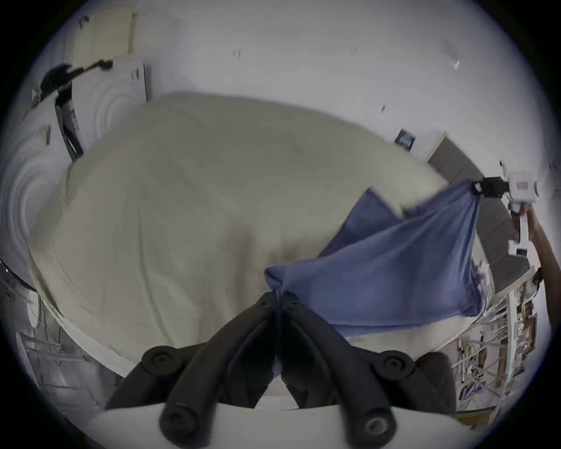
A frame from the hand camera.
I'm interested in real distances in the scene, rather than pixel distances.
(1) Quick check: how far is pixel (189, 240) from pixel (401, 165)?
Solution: 87.9 cm
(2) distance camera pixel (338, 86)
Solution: 73.3 cm
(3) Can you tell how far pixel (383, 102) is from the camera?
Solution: 75.2 cm
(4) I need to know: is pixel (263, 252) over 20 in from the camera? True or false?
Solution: false
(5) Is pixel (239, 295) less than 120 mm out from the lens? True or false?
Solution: false
